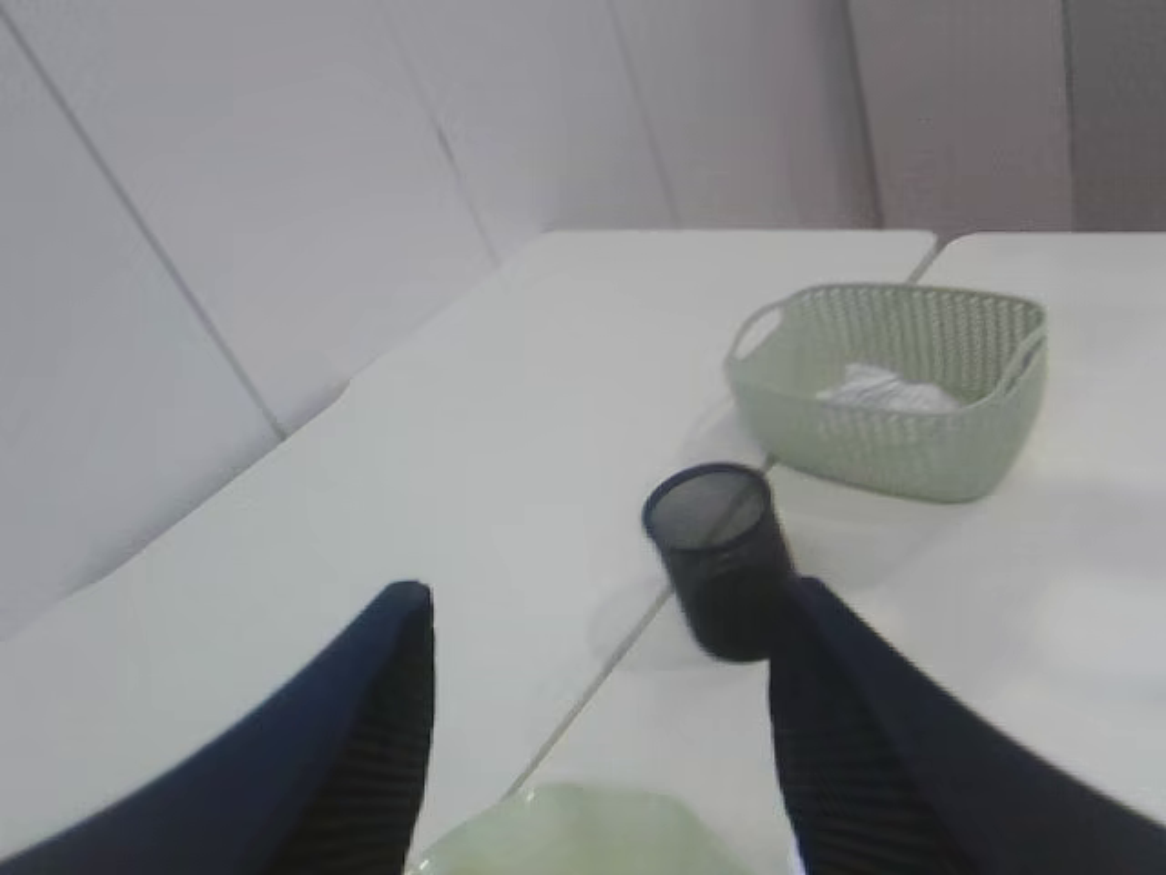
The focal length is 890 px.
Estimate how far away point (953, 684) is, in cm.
51.4
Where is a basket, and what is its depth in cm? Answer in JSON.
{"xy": [966, 341], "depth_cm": 68.9}
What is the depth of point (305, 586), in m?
0.805
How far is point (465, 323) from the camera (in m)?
1.159
